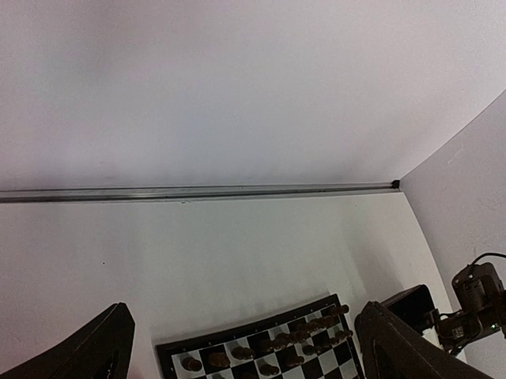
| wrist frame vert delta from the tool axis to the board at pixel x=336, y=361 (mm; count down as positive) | 283 |
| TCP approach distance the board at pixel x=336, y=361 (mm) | 118 |
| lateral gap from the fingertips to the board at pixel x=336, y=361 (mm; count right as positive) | 133 |
